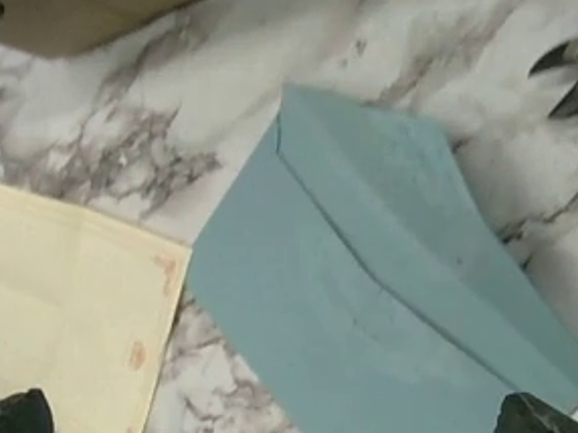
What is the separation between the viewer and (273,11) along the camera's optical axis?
0.452 meters

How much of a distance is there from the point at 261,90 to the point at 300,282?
0.372 feet

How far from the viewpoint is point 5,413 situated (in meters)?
0.129

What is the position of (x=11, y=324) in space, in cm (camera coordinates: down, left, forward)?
(7.9, 20.1, 57.1)

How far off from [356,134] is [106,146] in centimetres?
20.5

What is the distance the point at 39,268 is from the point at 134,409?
14.7 cm

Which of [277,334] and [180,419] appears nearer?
[277,334]

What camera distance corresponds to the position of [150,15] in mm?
508

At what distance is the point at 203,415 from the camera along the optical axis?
0.430 meters

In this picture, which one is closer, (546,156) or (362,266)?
(546,156)

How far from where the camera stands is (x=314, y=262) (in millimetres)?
398

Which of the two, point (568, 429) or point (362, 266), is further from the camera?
point (362, 266)

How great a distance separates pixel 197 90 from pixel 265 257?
4.82 inches

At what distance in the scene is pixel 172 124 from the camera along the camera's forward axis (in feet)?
1.613

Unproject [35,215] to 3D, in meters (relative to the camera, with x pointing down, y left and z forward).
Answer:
(0.000, 0.172, 0.542)

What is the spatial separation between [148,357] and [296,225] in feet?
0.427

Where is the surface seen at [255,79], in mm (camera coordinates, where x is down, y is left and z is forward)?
(-75, 18, 452)

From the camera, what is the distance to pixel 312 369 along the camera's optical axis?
386 mm

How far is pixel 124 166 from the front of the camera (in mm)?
515

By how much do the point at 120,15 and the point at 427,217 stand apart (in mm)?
253

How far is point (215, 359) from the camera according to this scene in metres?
0.432

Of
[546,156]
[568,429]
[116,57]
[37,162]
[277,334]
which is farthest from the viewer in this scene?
[37,162]

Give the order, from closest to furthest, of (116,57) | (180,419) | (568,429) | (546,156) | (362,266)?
(568,429) → (546,156) → (362,266) → (180,419) → (116,57)
